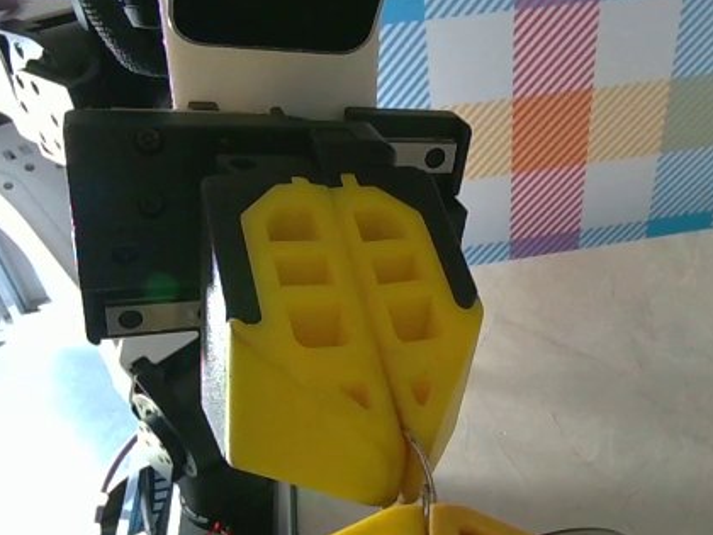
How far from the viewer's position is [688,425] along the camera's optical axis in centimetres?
50.6

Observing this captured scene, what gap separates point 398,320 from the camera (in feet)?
0.407

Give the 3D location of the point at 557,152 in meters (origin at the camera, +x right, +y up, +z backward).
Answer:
(0.222, 0.127, -0.724)

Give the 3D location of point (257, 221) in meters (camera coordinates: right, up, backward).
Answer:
(-0.018, 0.009, -0.129)

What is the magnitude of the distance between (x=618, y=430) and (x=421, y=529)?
1.594 feet

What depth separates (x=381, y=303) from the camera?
0.402 ft

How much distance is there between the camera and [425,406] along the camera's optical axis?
112 mm

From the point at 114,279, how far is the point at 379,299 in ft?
0.239

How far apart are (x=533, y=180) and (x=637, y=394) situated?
0.288 meters

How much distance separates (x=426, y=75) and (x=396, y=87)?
0.032m

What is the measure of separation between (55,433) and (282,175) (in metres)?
0.534

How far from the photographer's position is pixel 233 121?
0.495ft

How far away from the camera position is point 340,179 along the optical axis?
0.471 ft

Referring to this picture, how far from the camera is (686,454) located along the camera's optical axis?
484 mm

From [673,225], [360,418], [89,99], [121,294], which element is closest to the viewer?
[360,418]

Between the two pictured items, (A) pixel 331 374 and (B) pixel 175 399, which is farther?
(B) pixel 175 399

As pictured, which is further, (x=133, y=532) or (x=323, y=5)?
(x=133, y=532)

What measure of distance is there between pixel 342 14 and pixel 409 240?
5.0 centimetres

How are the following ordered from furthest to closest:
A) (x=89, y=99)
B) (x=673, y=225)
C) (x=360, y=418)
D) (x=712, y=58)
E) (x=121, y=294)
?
(x=673, y=225), (x=712, y=58), (x=89, y=99), (x=121, y=294), (x=360, y=418)

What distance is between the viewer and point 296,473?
4.63 inches

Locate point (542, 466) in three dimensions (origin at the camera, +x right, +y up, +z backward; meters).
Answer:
(0.142, -0.152, -0.495)

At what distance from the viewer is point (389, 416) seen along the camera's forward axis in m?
0.109

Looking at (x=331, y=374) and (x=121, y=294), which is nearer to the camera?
(x=331, y=374)
